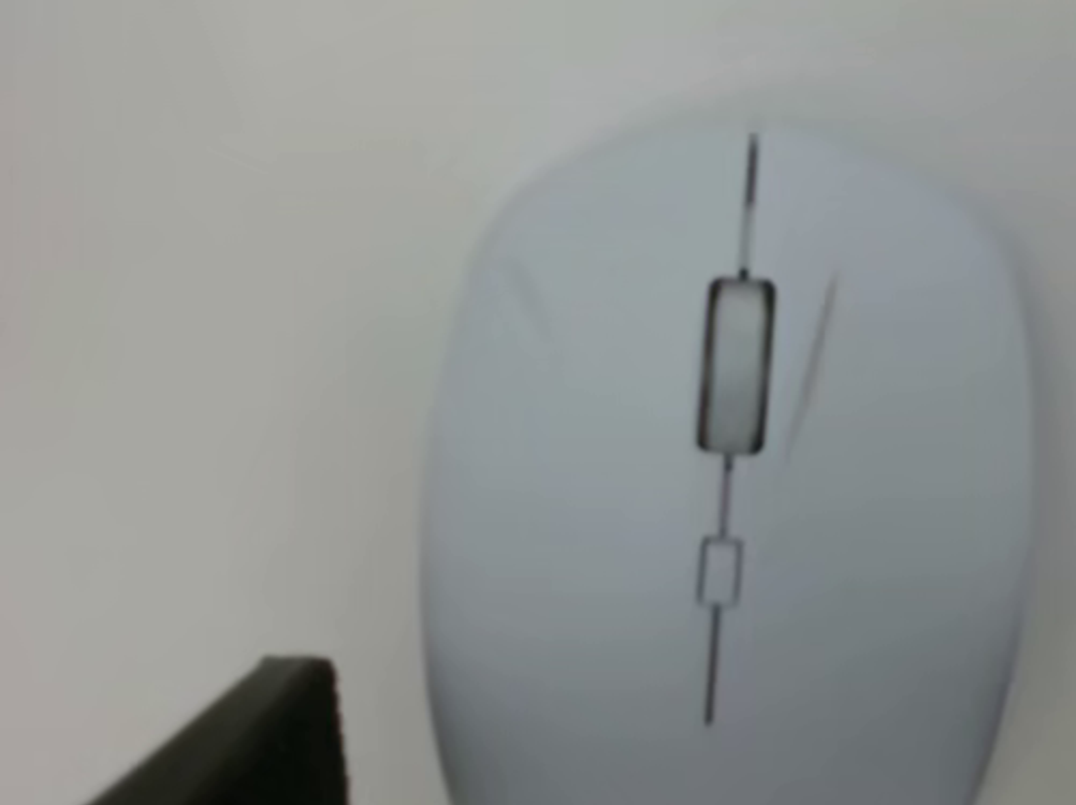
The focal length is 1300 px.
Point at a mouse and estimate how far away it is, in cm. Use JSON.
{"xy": [726, 522], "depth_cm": 13.7}
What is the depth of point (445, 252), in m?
0.153
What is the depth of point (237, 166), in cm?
15.1
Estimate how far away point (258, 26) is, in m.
0.147
